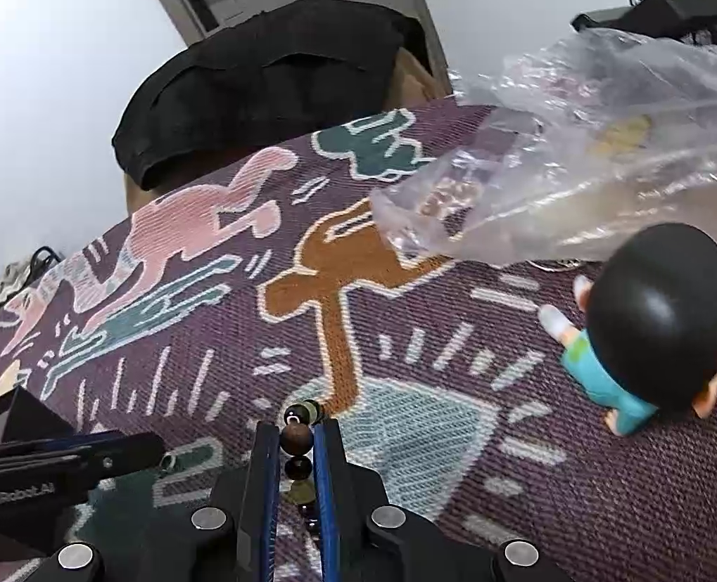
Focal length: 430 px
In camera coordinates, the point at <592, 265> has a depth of 0.227 metres.
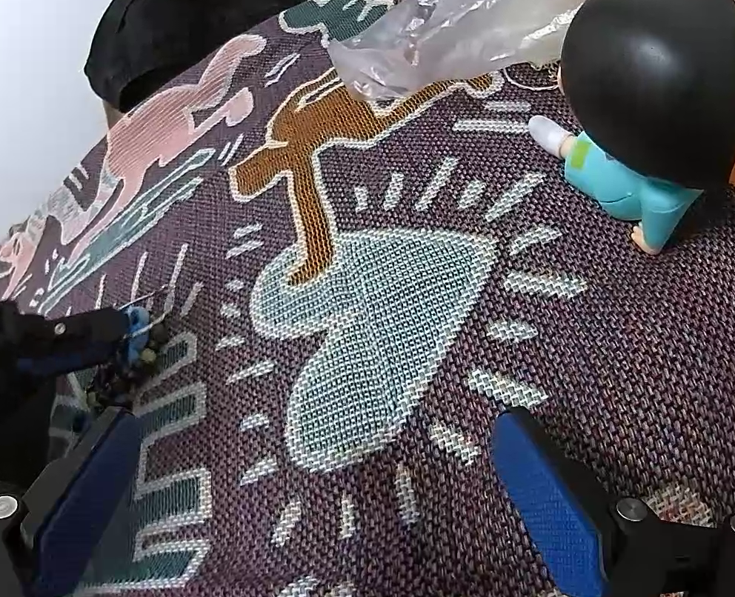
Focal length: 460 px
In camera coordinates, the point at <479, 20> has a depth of 0.150 metres.
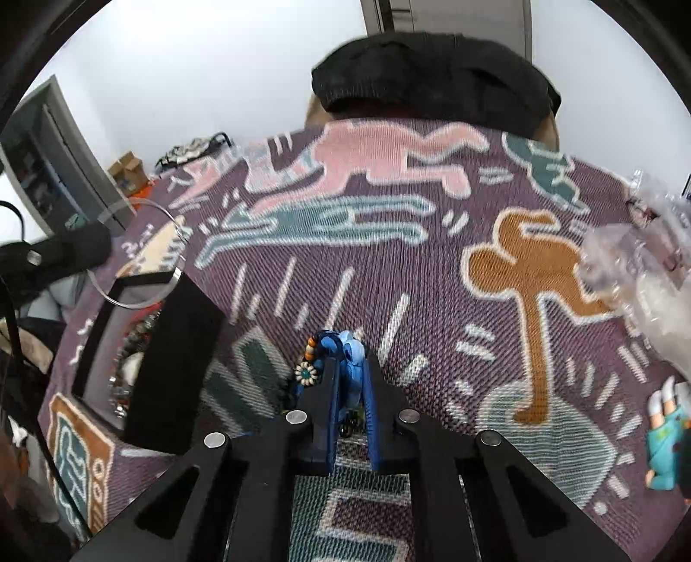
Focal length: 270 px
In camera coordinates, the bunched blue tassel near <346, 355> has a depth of 0.126 metres.
